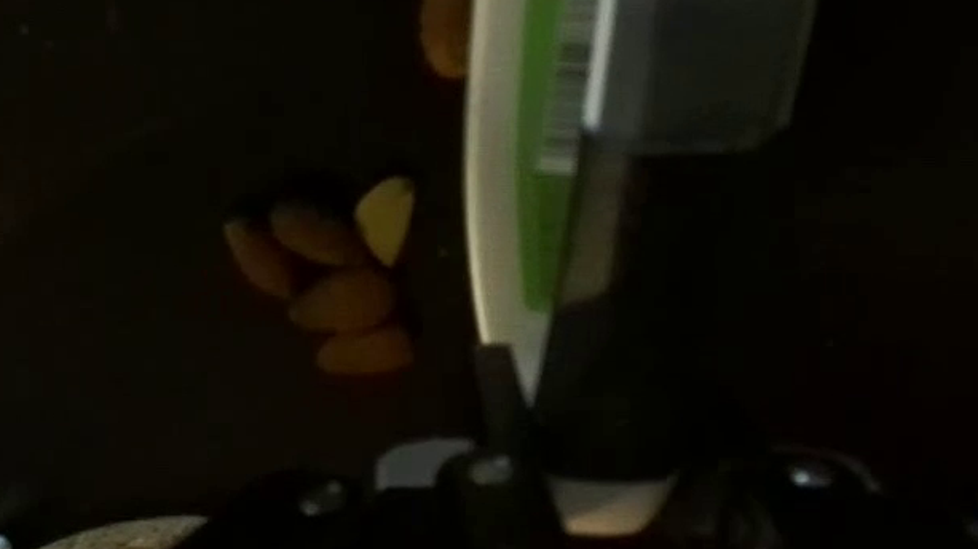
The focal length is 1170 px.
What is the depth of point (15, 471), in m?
0.25
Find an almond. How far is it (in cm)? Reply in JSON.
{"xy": [350, 302], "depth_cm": 21.0}
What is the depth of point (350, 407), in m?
0.23
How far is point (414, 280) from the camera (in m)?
0.21
